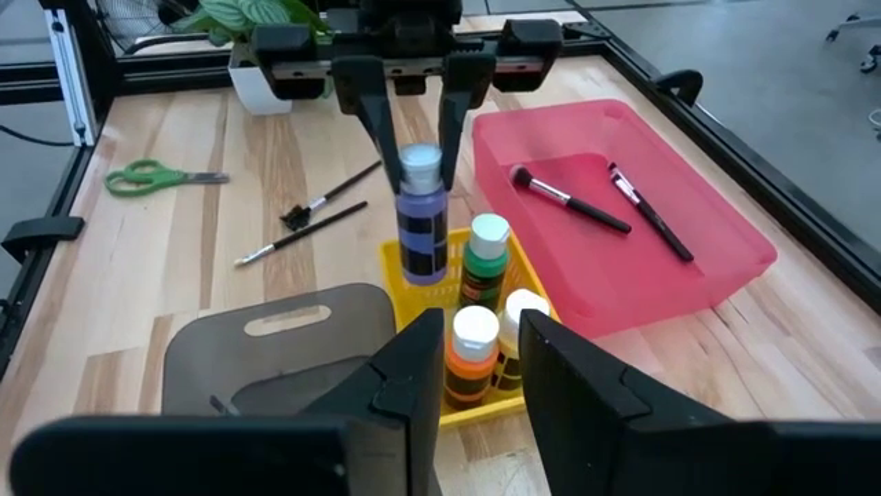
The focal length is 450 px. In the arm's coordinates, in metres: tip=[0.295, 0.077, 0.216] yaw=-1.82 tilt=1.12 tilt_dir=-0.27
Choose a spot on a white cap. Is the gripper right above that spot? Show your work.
White cap: at (475, 321)
Spot straight below the gripper: below the picture
Offset right in the picture ~ 0.013 m
Offset up in the picture ~ 0.088 m
Picture right, in the arm's axes = (cos(yaw), sin(yaw)) = (cos(-1.82), sin(-1.82)) = (-0.247, -0.969)
Picture up, in the arm's axes = (-sin(yaw), cos(yaw)) = (0.969, -0.247)
Move = offset right * picture right + offset up * picture up = 0.013 * (-0.247, -0.969) + 0.088 * (0.969, -0.247) = (0.082, -0.034) m
New position = tip + move = (0.295, 0.077) + (0.082, -0.034) = (0.377, 0.043) m
Distance to move = sqrt(0.082**2 + (-0.034)**2) = 0.089 m
Lined up (within 0.02 m)? 0.089 >= 0.02, so no
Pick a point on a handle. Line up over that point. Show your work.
Handle: at (573, 201)
Spot straight below the gripper: below the picture
Offset right in the picture ~ 0.135 m
Offset up in the picture ~ 0.301 m
Picture right, in the arm's axes = (cos(yaw), sin(yaw)) = (cos(-1.82), sin(-1.82)) = (-0.247, -0.969)
Picture up, in the arm's axes = (-sin(yaw), cos(yaw)) = (0.969, -0.247)
Move = offset right * picture right + offset up * picture up = 0.135 * (-0.247, -0.969) + 0.301 * (0.969, -0.247) = (0.258, -0.205) m
New position = tip + move = (0.295, 0.077) + (0.258, -0.205) = (0.553, -0.128) m
Distance to move = sqrt(0.258**2 + (-0.205)**2) = 0.330 m
Lined up already (within 0.02 m)? 0.330 >= 0.02, so no
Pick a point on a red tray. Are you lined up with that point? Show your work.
Red tray: at (620, 283)
Spot straight below the gripper: below the picture
Offset right in the picture ~ 0.164 m
Offset up in the picture ~ 0.204 m
Picture right, in the arm's axes = (cos(yaw), sin(yaw)) = (cos(-1.82), sin(-1.82)) = (-0.247, -0.969)
Picture up, in the arm's axes = (-sin(yaw), cos(yaw)) = (0.969, -0.247)
Move = offset right * picture right + offset up * picture up = 0.164 * (-0.247, -0.969) + 0.204 * (0.969, -0.247) = (0.157, -0.209) m
New position = tip + move = (0.295, 0.077) + (0.157, -0.209) = (0.452, -0.132) m
Distance to move = sqrt(0.157**2 + (-0.209)**2) = 0.261 m
Lined up (within 0.02 m)? 0.261 >= 0.02, so no
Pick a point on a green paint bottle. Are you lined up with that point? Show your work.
Green paint bottle: at (485, 266)
Spot straight below the gripper: below the picture
Offset right in the picture ~ 0.025 m
Offset up in the picture ~ 0.153 m
Picture right, in the arm's axes = (cos(yaw), sin(yaw)) = (cos(-1.82), sin(-1.82)) = (-0.247, -0.969)
Picture up, in the arm's axes = (-sin(yaw), cos(yaw)) = (0.969, -0.247)
Move = offset right * picture right + offset up * picture up = 0.025 * (-0.247, -0.969) + 0.153 * (0.969, -0.247) = (0.142, -0.062) m
New position = tip + move = (0.295, 0.077) + (0.142, -0.062) = (0.437, 0.015) m
Distance to move = sqrt(0.142**2 + (-0.062)**2) = 0.155 m
Lined up (within 0.02 m)? 0.155 >= 0.02, so no
